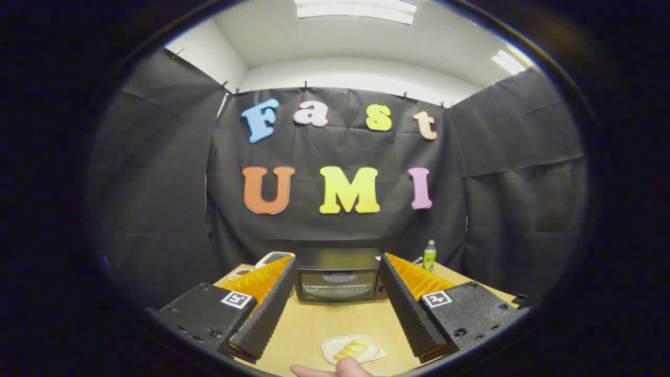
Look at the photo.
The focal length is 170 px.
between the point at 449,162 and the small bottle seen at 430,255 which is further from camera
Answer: the point at 449,162
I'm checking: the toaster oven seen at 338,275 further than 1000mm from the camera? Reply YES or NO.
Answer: NO
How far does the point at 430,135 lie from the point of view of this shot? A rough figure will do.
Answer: 1088mm
